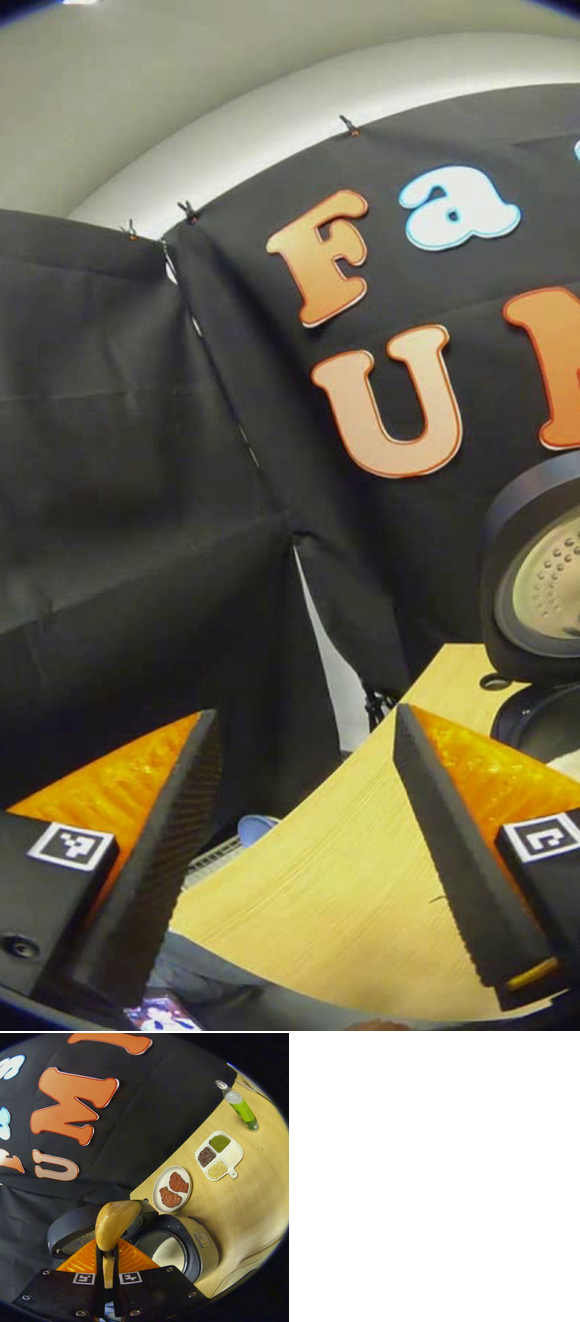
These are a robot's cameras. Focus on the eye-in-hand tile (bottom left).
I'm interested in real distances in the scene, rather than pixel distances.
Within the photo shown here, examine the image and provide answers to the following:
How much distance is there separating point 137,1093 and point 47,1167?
0.64 metres

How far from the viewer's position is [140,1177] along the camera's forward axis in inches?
30.11

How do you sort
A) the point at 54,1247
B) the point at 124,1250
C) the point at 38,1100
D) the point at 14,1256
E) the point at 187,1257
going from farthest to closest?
the point at 14,1256 > the point at 38,1100 > the point at 187,1257 > the point at 54,1247 > the point at 124,1250

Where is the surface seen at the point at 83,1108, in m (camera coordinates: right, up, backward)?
(-0.202, 0.296, -0.374)

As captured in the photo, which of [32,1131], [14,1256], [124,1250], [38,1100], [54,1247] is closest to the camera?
[124,1250]

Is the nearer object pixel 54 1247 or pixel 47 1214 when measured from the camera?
pixel 54 1247

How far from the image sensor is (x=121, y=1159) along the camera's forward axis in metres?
0.62

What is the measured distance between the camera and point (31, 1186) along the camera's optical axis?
2.133 ft

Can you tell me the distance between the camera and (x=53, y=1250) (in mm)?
138

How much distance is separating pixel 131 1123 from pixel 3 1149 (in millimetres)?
728

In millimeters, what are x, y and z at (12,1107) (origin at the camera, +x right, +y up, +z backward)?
(-514, 366, -238)

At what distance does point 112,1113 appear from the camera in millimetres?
421

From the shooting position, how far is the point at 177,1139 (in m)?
0.57

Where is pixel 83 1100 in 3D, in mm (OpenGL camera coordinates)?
(-194, 324, -346)

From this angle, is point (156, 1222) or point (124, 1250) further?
point (156, 1222)

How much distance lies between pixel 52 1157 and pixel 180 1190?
24.80 inches

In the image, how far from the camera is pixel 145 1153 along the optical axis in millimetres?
615

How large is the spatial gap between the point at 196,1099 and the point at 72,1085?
470 mm

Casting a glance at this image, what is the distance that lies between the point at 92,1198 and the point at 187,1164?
2.125ft

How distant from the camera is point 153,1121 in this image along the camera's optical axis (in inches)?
18.68

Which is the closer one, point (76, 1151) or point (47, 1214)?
point (76, 1151)

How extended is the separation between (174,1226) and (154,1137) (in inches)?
16.62

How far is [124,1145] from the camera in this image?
0.56 metres
